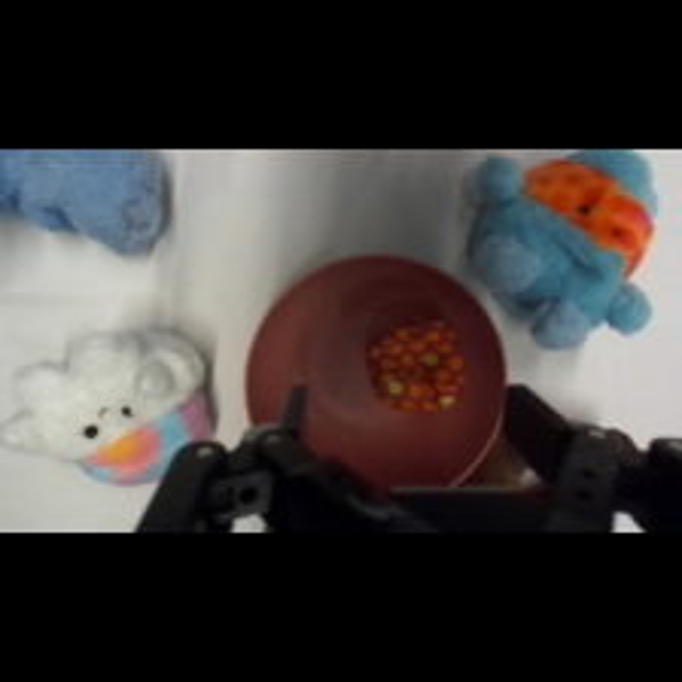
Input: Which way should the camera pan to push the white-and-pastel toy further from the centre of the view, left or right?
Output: right
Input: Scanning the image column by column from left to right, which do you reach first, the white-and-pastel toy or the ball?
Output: the white-and-pastel toy
